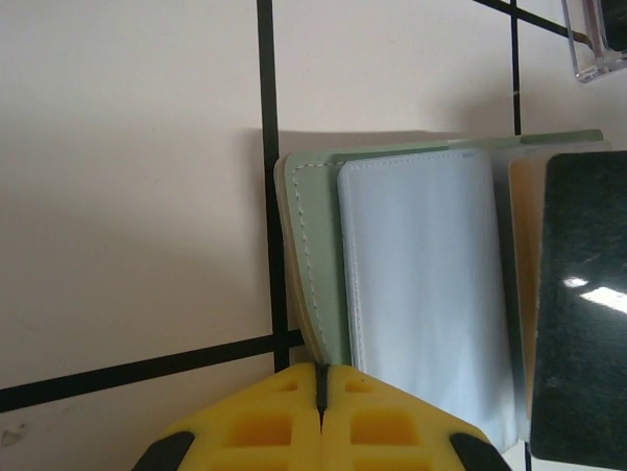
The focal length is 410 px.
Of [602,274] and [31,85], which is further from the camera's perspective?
[602,274]

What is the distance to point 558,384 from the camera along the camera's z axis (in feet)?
0.342

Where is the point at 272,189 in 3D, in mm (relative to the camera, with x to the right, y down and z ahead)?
(-9, -11, 96)

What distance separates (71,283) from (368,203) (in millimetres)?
63

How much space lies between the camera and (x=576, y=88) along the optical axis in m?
0.171

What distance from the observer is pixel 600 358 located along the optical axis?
0.328 feet

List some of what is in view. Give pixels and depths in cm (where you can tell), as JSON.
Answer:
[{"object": "clear rack", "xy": [610, 25]}, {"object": "card holder", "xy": [313, 255], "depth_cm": 9.3}, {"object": "black card", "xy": [595, 307], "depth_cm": 9.9}]

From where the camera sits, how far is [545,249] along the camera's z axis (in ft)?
0.336

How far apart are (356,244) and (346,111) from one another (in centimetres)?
3.6

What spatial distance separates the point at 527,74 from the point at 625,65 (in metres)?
0.054

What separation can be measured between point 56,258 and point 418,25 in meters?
0.112

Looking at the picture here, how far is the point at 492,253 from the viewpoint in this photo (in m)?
0.121

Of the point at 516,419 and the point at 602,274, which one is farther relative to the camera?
the point at 516,419

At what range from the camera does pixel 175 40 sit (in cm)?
8.4

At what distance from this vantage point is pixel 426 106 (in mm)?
123

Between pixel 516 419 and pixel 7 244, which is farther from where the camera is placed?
pixel 516 419

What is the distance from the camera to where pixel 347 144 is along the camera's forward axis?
0.352 ft

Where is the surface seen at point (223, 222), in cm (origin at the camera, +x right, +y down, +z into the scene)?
(-1.9, -0.3, 8.9)
